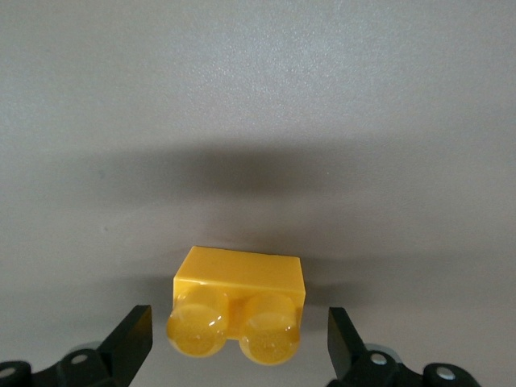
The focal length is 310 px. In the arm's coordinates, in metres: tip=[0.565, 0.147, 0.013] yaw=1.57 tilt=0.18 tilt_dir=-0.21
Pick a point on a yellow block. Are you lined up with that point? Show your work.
Yellow block: at (240, 296)
Going straight down, the gripper lands at: (240, 315)
Gap right in the image ≈ 0.002 m
Gap up in the image ≈ 0.020 m
Image right, in the arm's axes = (cos(yaw), sin(yaw)) = (cos(1.57), sin(1.57)) = (0.001, 1.000)
Image up, in the arm's axes = (-sin(yaw), cos(yaw)) = (-1.000, 0.001)
Move = gap right × image right + gap up × image up = 0.002 × (0.001, 1.000) + 0.020 × (-1.000, 0.001) = (-0.020, 0.002) m
Goal = tip + move = (0.565, 0.147) + (-0.020, 0.002) = (0.545, 0.149) m
Distance to move = √((-0.020)² + 0.002²) = 0.02010 m
Lined up (within 0.02 m)? 0.02010 ≥ 0.02, so no
